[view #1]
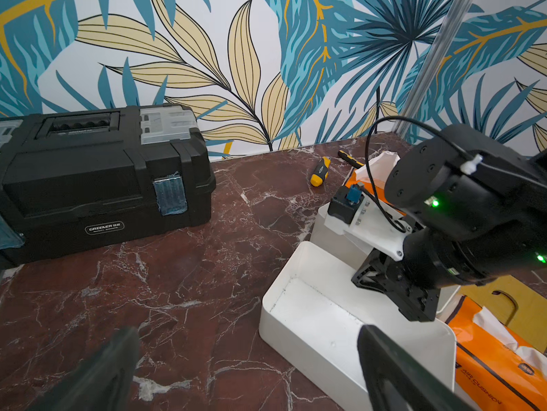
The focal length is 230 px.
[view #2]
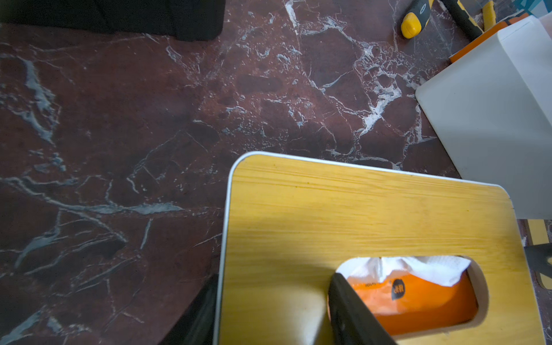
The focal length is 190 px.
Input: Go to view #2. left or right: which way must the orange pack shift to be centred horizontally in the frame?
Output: left
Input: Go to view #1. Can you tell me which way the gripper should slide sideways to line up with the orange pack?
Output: right
